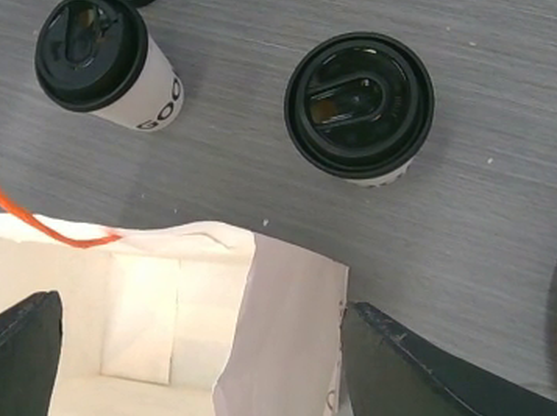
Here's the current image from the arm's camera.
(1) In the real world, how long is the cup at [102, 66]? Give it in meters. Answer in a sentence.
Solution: Measured along its longest side, the cup at [102, 66] is about 0.119 m.
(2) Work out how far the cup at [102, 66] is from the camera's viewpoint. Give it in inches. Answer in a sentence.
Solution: Looking through the camera, the cup at [102, 66] is about 16.7 in away.
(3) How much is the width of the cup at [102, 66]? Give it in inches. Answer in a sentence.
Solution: From the image, the width of the cup at [102, 66] is estimated at 3.1 in.
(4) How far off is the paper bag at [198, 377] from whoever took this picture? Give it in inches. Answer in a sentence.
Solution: Measured from the camera, the paper bag at [198, 377] is 19.8 in away.
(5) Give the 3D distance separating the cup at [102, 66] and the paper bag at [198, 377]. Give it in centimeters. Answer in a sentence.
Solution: Taking depth into account, the cup at [102, 66] and the paper bag at [198, 377] are 25.6 cm apart.
